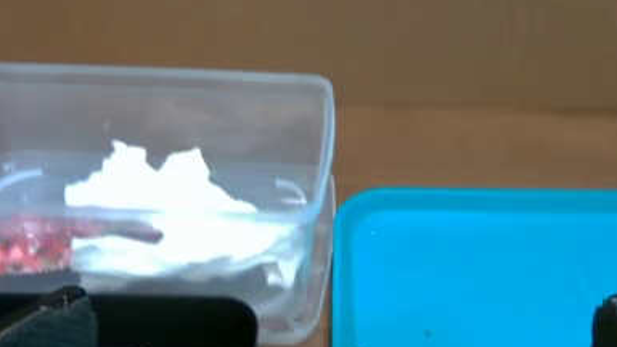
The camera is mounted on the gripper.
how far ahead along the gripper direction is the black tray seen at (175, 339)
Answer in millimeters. About 164 millimeters along the axis.
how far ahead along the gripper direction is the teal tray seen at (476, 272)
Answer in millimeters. About 236 millimeters along the axis.
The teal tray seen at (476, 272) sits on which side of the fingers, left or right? Going by the photo, right.
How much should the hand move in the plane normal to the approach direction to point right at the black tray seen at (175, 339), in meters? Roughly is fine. Move the gripper 0.11 meters left and 0.19 meters down.
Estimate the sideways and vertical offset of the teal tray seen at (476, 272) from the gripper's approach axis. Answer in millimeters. Aligning the claw with the teal tray seen at (476, 272) in the gripper's own frame takes 97 millimeters right and 195 millimeters down.
